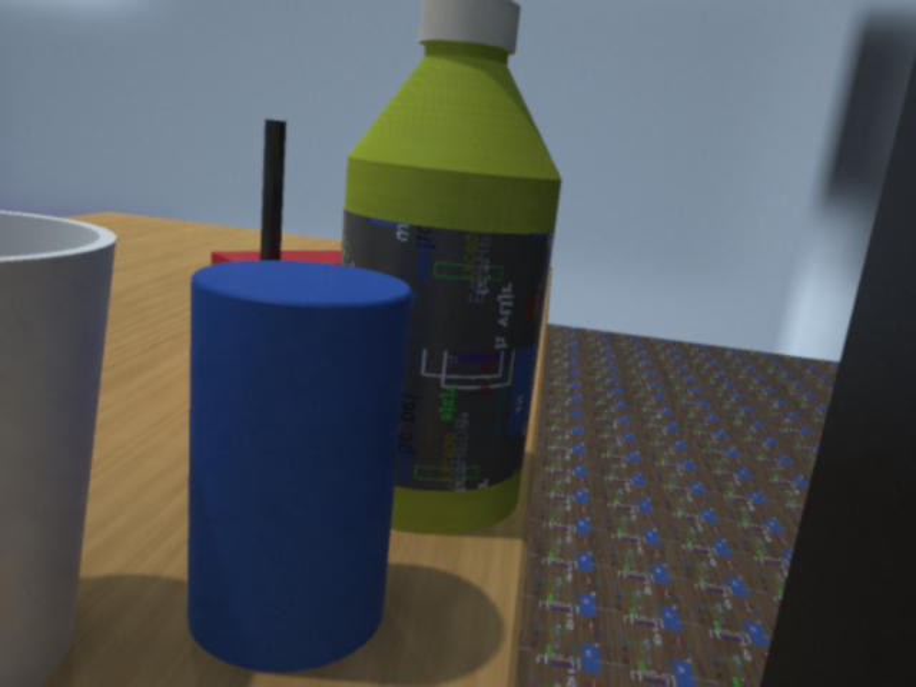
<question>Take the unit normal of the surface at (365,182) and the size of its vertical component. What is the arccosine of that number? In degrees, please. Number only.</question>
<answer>90</answer>
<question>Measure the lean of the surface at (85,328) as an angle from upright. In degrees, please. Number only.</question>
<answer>7</answer>
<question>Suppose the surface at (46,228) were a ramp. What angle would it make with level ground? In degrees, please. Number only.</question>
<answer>83</answer>
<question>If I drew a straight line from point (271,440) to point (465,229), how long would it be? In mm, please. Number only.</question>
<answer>87</answer>
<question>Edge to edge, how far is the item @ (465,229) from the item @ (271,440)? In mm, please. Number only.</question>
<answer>25</answer>
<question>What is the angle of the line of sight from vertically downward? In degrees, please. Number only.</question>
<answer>75</answer>
